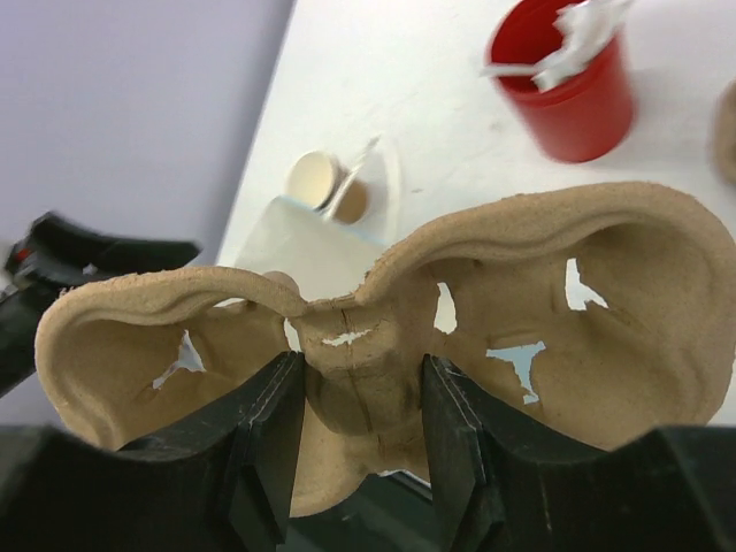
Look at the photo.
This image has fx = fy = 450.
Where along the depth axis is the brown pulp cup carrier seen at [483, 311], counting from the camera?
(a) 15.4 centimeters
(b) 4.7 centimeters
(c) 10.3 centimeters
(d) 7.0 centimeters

(a)

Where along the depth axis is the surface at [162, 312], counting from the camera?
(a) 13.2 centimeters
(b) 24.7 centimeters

(a)

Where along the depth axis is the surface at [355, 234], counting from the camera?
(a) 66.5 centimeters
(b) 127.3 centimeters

(a)

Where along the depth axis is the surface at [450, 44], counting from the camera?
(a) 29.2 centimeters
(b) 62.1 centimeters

(b)

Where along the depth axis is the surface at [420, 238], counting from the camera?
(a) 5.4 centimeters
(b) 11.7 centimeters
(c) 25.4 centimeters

(b)

